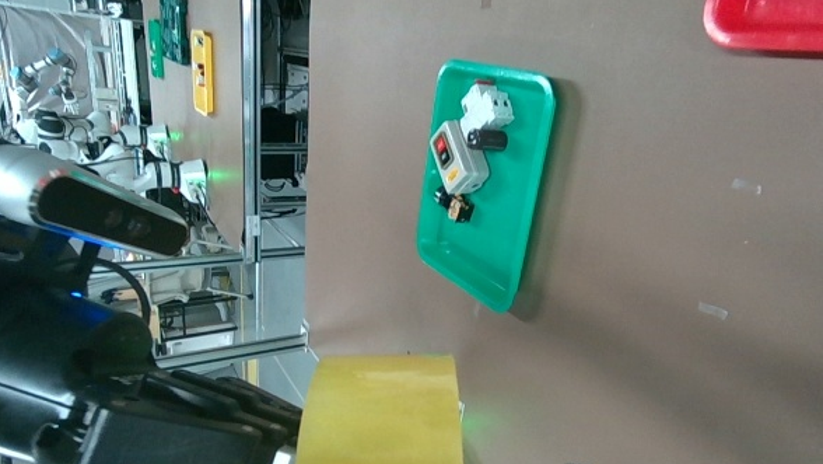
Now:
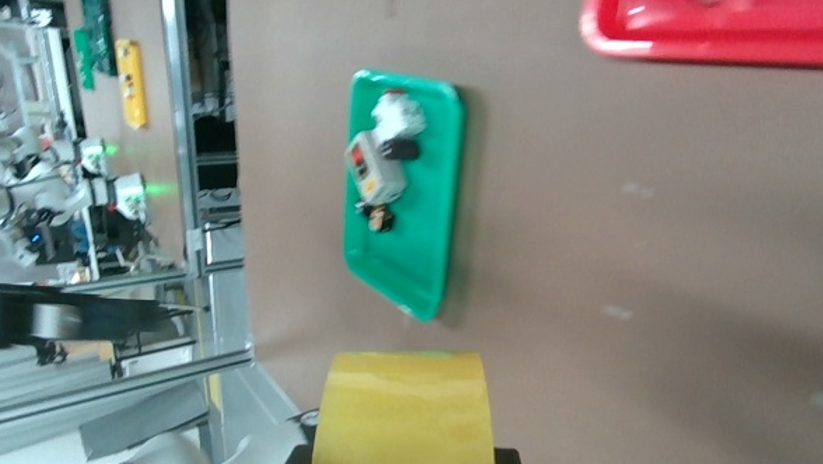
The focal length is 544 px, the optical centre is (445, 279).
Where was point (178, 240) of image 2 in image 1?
[237, 225]
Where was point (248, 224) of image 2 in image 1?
[313, 211]
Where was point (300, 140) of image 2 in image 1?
[376, 130]
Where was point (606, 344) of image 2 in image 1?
[698, 342]
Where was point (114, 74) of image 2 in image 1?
[185, 63]
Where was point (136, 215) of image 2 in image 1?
[197, 199]
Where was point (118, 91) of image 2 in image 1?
[188, 80]
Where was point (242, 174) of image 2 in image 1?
[310, 162]
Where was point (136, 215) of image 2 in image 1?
[197, 199]
